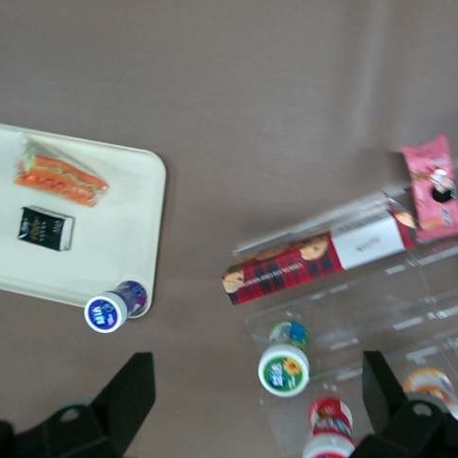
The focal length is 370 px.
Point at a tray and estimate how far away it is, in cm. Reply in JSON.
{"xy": [115, 233], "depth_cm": 57.6}
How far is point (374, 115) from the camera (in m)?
0.51
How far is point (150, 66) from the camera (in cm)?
53.2
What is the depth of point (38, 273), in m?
0.60
